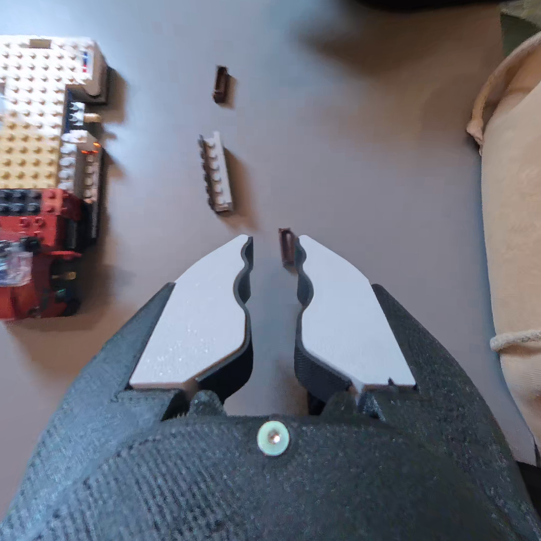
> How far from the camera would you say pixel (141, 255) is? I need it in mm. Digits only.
173
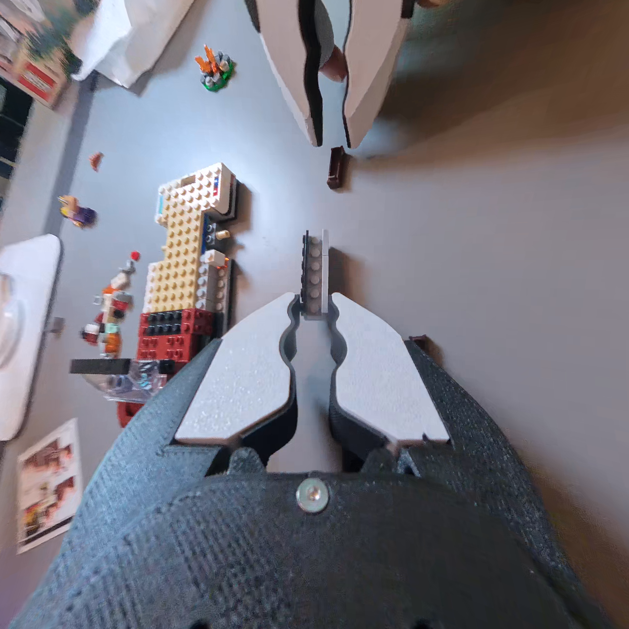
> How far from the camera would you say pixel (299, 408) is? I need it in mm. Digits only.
152
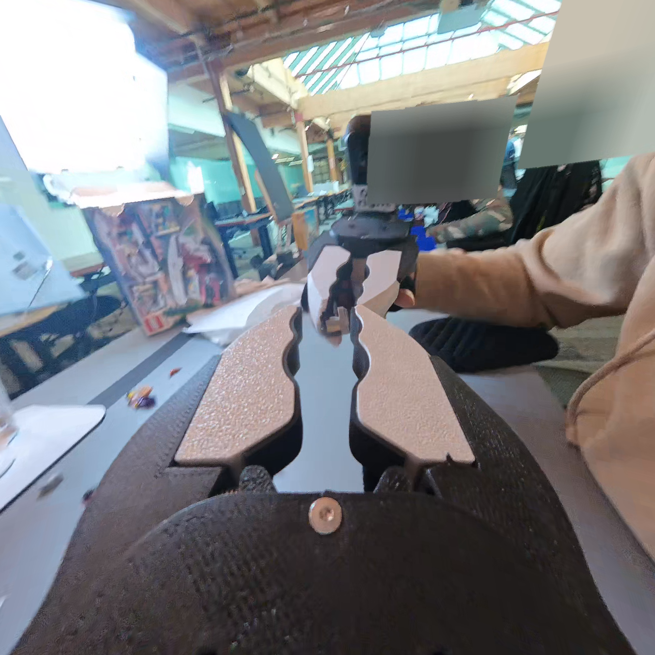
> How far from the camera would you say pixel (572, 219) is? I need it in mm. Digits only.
326
